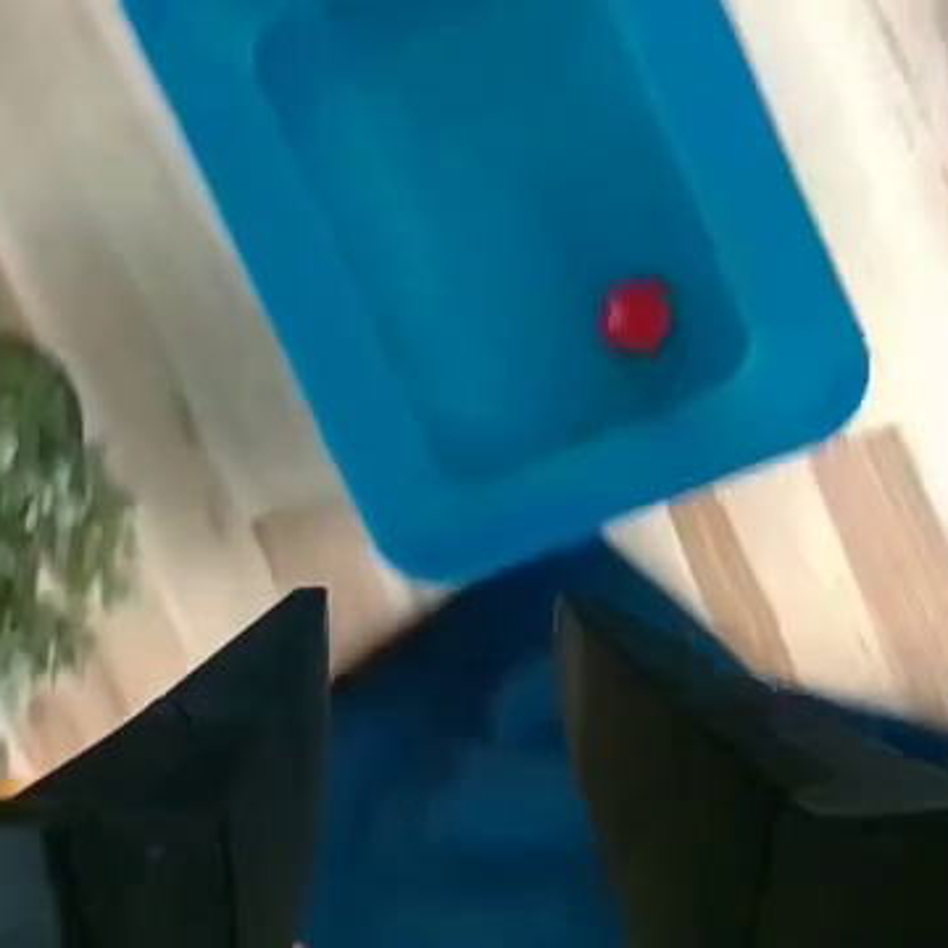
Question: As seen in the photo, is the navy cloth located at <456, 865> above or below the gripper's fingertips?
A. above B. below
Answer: B

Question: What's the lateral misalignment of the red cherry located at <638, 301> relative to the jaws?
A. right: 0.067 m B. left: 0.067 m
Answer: A

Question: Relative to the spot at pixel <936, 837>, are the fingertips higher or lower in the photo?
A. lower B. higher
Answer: B

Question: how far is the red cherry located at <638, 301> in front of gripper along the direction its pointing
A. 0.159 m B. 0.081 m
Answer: A

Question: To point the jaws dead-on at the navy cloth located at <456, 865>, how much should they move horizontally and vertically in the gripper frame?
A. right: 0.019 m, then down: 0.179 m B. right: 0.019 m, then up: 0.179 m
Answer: A

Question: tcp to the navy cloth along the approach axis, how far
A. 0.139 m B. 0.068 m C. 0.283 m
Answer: A

